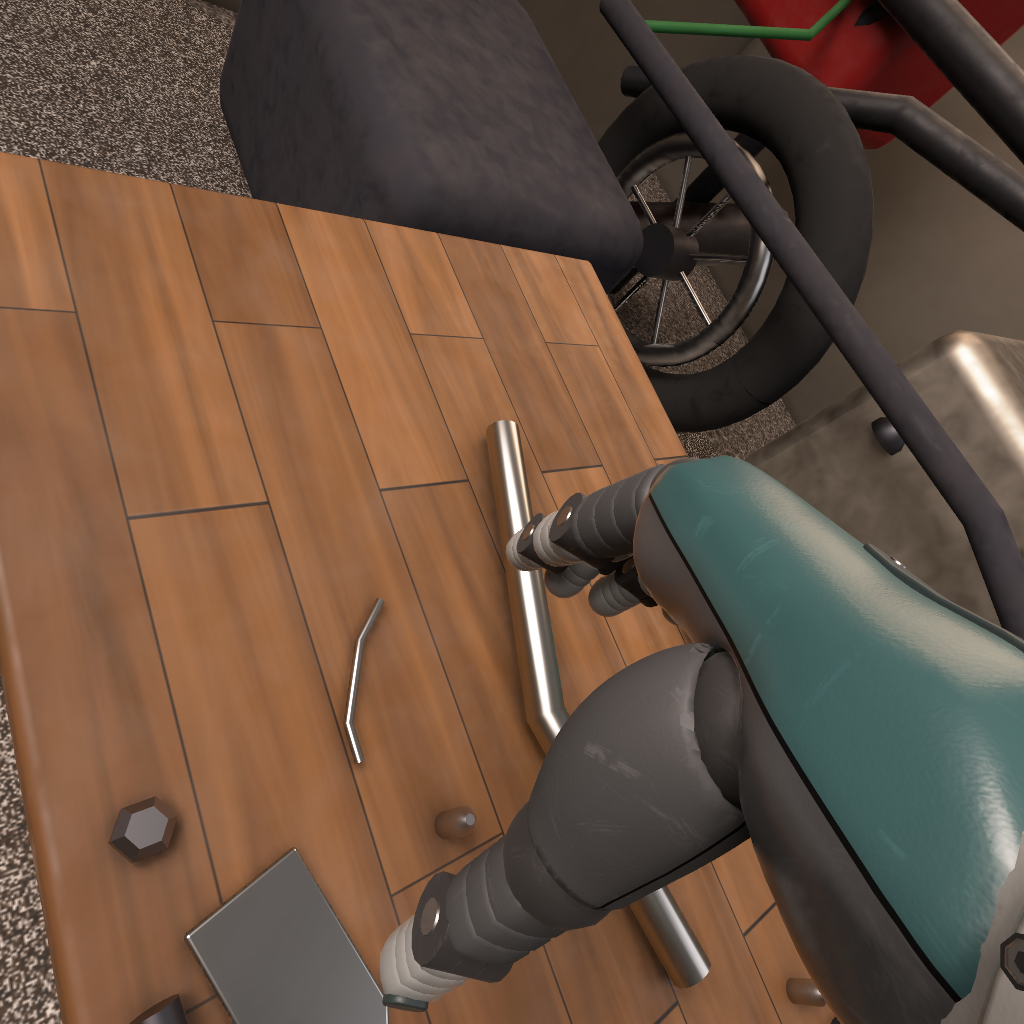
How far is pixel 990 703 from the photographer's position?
68 millimetres

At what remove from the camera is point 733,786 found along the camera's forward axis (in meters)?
0.091

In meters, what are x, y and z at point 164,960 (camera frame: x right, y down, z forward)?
(-0.154, 0.199, 0.299)

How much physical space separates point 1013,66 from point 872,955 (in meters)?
1.791

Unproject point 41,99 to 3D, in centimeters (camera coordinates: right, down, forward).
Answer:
(-95.9, -84.1, 137.0)

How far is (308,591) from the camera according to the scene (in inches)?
16.29

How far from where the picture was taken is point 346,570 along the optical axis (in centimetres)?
43.5

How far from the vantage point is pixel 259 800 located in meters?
0.348

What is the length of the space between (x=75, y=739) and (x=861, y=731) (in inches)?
13.94

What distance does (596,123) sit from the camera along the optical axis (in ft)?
8.951

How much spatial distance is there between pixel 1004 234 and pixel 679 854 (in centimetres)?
269.8

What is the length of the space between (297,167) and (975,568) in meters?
1.487

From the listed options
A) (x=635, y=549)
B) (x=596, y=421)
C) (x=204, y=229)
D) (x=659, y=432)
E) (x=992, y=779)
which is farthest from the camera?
(x=659, y=432)

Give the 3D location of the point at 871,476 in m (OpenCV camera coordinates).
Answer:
(0.746, -0.074, 1.396)

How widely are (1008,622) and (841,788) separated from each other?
1.217m

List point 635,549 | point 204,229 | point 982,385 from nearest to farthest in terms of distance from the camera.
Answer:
1. point 635,549
2. point 204,229
3. point 982,385

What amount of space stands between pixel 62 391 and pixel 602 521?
1.192 ft

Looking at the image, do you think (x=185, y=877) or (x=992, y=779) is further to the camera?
(x=185, y=877)

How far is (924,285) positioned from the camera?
2.299 meters

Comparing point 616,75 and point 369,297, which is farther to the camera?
point 616,75

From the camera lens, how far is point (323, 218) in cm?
57.0

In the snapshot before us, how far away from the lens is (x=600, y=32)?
2348 mm

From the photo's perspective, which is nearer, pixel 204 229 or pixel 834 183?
pixel 204 229
